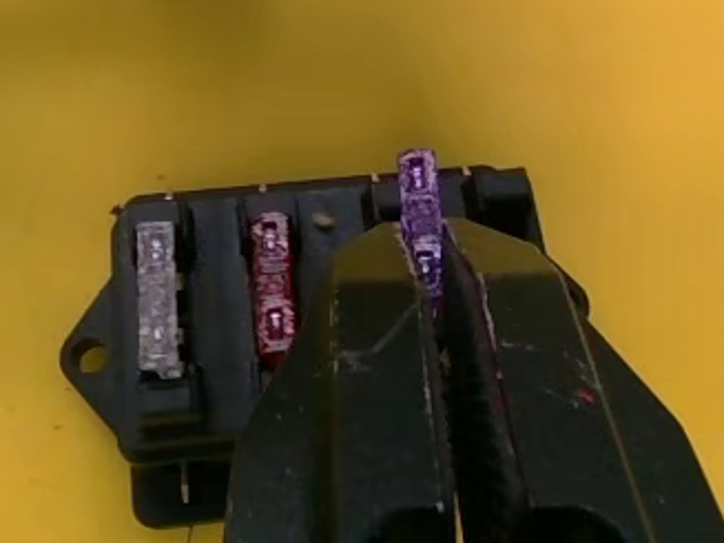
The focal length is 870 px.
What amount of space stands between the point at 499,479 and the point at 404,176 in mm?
53

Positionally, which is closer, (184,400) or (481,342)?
(481,342)

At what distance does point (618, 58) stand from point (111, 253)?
0.101 meters

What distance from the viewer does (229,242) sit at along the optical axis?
136 millimetres

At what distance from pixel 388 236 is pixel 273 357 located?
0.148ft

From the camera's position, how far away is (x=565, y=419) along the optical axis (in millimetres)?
67

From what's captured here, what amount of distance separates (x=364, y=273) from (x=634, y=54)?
0.359 feet

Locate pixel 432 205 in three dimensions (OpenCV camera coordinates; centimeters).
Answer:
(0.8, -0.8, 10.2)

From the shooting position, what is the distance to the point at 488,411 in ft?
0.224

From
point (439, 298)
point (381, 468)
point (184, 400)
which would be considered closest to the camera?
point (381, 468)

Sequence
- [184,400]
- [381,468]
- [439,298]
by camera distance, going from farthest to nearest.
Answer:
[184,400], [439,298], [381,468]

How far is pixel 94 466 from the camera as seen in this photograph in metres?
0.139

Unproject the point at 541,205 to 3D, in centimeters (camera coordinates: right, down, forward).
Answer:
(3.2, -1.2, 15.4)

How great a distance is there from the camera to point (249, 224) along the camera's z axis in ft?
0.448

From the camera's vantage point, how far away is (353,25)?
0.163 meters

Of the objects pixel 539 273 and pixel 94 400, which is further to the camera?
pixel 94 400

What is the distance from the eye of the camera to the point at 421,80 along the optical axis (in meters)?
0.161

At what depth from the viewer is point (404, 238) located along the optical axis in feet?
0.302

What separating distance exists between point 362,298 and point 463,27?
4.05 inches

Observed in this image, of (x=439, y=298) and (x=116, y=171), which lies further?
(x=116, y=171)

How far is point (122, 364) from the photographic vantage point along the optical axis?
0.421ft

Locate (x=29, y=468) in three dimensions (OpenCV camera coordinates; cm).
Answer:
(-5.2, 3.1, 13.8)

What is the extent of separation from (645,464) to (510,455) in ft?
0.035
